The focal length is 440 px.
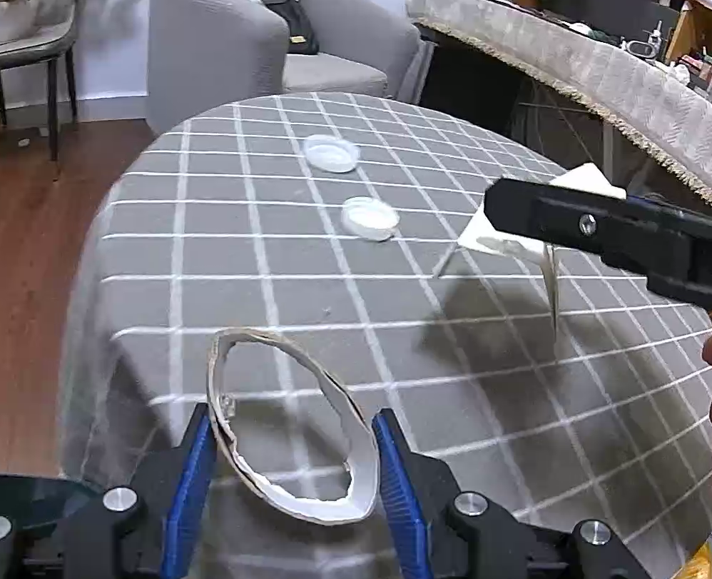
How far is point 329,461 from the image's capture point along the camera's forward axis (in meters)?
0.140

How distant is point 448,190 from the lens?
32.1 cm

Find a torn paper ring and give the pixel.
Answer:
(362, 441)

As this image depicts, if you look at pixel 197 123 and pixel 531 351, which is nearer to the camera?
pixel 531 351

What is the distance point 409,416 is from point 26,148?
1632mm

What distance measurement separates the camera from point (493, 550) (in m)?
0.063

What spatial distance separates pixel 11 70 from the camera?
43.36 inches

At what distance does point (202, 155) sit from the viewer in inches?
10.77

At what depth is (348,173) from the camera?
0.981 ft

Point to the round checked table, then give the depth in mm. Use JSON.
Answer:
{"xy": [440, 177], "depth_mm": 336}

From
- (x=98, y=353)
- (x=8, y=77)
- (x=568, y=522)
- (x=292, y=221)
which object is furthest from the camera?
(x=8, y=77)

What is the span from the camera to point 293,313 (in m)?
0.187

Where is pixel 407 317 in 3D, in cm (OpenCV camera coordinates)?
(2.4, 1.3, 20.4)

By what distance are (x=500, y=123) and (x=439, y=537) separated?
191.9 centimetres

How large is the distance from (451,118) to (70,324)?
1.436 ft

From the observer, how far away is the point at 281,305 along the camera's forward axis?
0.189 meters

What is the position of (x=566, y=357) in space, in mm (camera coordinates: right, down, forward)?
(114, 35, 214)

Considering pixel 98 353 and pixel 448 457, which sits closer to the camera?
pixel 448 457

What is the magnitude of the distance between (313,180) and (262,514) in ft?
0.696
